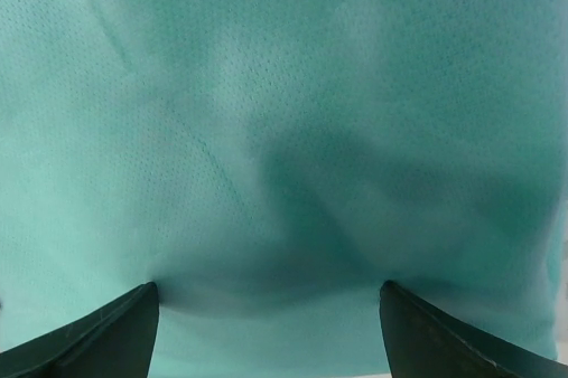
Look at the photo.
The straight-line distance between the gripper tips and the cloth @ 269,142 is 2.2 in.
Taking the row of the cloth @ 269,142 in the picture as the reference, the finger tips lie below it.
